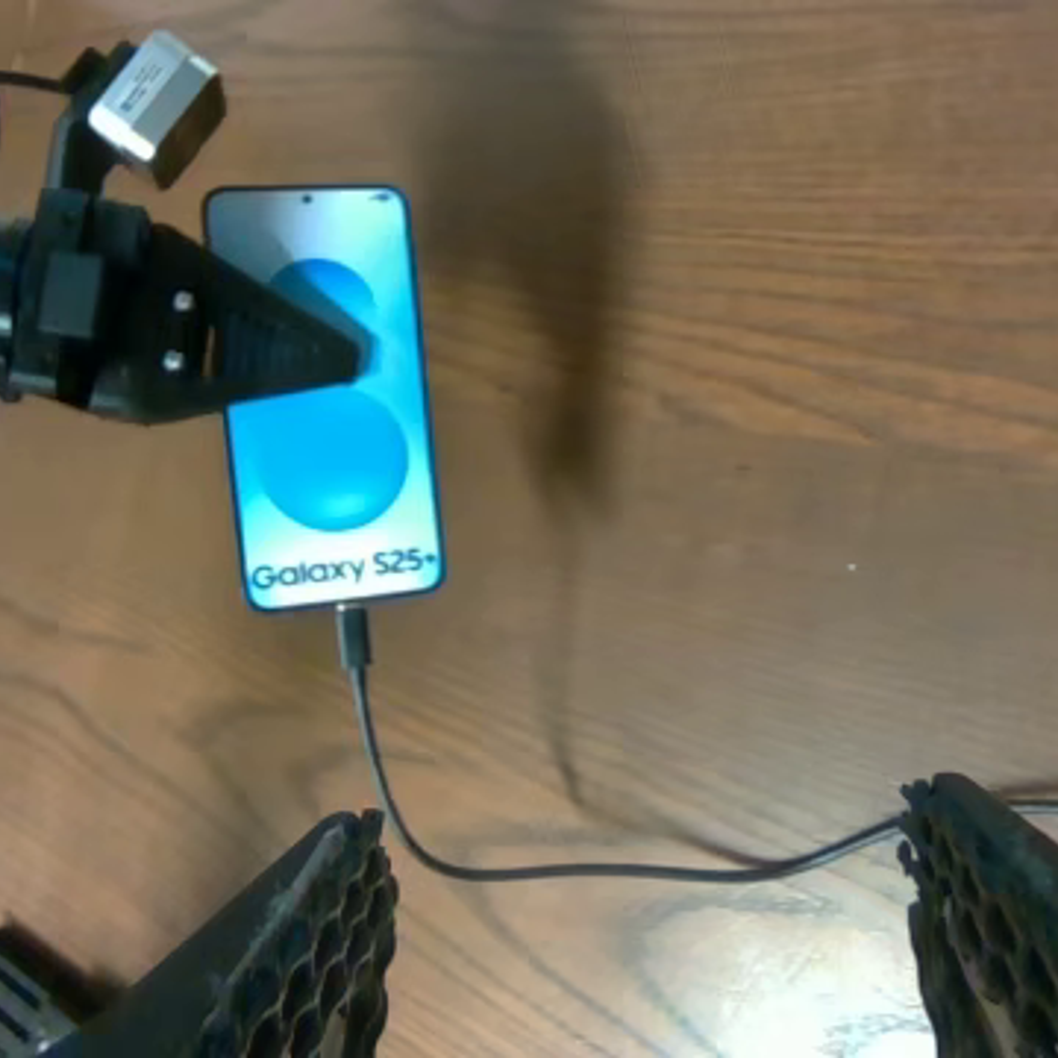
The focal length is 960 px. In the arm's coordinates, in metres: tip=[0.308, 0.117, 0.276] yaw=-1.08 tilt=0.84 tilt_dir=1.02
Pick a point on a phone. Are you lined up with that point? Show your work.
Phone: at (324, 445)
Going straight down, the gripper lands at: (1016, 818)
Offset right in the picture: about -0.210 m
Offset up in the picture: about 0.131 m
Picture right, in the arm's axes = (cos(yaw), sin(yaw)) = (cos(-1.08), sin(-1.08)) = (0.471, -0.882)
Picture up, in the arm's axes = (-sin(yaw), cos(yaw)) = (0.882, 0.471)
Move = offset right * picture right + offset up * picture up = -0.210 * (0.471, -0.882) + 0.131 * (0.882, 0.471) = (0.017, 0.247) m
Target = tip + move = (0.308, 0.117) + (0.017, 0.247) = (0.325, 0.364) m
Distance to move = sqrt(0.017^2 + 0.247^2) = 0.248 m
Lined up (within 0.02 m)? 0.248 >= 0.02, so no
